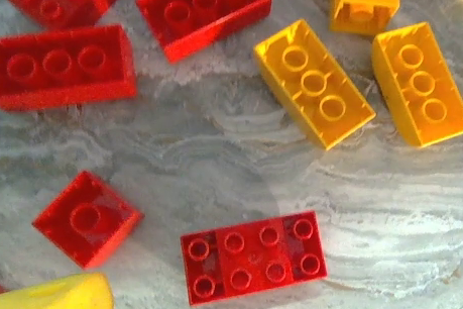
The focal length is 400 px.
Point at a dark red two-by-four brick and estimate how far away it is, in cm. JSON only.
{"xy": [253, 258], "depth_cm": 18.1}
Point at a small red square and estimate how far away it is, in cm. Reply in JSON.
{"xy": [87, 218], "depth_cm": 17.6}
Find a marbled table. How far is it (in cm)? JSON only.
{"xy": [437, 236], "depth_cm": 21.3}
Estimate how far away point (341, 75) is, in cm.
20.3
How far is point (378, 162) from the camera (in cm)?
21.8
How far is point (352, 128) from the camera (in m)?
0.196
